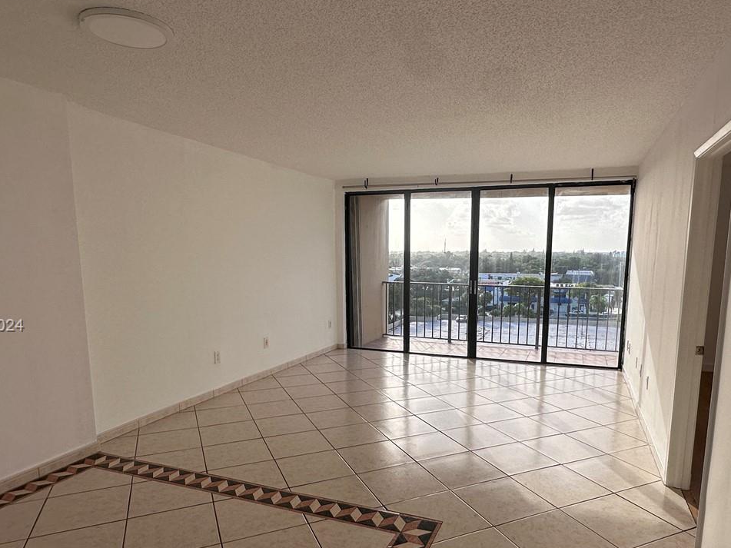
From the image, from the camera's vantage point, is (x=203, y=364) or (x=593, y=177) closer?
(x=203, y=364)

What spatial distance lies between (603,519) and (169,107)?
11.5ft

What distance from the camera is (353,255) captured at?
6765 millimetres

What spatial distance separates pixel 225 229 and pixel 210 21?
2797mm

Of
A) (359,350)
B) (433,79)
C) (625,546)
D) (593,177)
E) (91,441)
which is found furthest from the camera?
(359,350)

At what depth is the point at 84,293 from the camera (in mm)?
3368

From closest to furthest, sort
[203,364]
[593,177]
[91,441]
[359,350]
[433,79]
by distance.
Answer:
[433,79]
[91,441]
[203,364]
[593,177]
[359,350]

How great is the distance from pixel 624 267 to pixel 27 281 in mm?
5652

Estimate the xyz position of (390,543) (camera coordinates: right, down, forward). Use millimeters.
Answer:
(122, 1264, 2171)

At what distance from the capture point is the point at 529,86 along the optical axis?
2.78 metres

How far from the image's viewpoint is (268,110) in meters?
3.37

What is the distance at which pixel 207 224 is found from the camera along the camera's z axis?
14.9ft

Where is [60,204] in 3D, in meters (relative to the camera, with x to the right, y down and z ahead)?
(-1.86, -0.40, 3.21)

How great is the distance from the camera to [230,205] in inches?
190

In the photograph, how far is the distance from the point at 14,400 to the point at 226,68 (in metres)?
2.20

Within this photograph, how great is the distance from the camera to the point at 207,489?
9.08 feet

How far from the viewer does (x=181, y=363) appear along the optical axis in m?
4.23

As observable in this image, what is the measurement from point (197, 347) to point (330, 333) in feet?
8.12

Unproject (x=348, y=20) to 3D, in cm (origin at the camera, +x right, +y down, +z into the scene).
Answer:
(-6, -98, 208)

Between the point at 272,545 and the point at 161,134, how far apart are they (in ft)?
10.4

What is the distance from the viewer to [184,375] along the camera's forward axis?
425 centimetres

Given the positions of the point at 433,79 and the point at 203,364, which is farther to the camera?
the point at 203,364
